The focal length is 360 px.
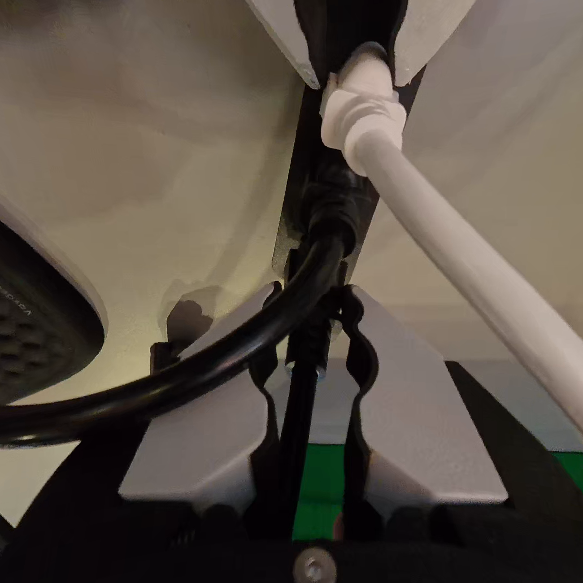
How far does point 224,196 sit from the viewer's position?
182 millimetres

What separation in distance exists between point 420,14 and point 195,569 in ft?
0.403

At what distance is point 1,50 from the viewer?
161mm

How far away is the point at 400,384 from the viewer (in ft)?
0.272

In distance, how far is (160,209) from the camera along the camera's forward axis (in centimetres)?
19.1

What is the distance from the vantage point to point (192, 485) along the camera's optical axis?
0.062 meters

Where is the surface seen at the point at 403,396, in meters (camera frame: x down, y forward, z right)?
(0.024, 0.080, 0.026)

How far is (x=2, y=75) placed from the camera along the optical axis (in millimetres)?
166

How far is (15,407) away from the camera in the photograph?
0.236 feet

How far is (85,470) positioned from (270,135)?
0.143 metres

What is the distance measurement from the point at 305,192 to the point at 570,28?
0.115m

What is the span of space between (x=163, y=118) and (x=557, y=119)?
0.164 meters

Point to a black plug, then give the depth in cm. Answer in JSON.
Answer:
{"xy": [334, 195], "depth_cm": 11.0}

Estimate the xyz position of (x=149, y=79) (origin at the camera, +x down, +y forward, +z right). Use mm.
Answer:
(-85, 159, -57)

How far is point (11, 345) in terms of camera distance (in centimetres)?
23.0
